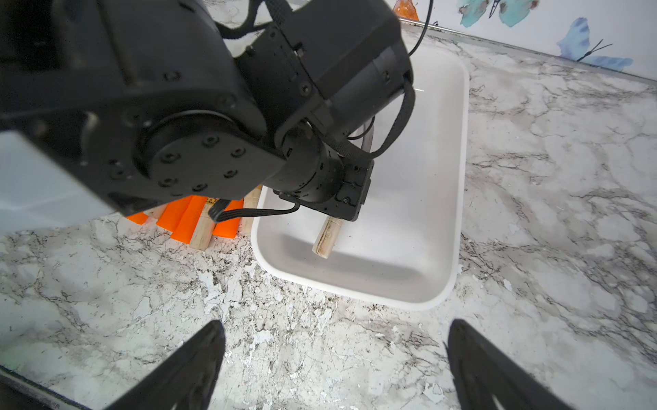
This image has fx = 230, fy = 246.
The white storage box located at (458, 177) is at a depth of 29 cm.
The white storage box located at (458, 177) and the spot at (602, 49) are 42 cm apart.
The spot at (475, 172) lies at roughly 37 cm from the camera.
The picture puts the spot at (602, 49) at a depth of 42 cm.
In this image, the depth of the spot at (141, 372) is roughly 31 cm.
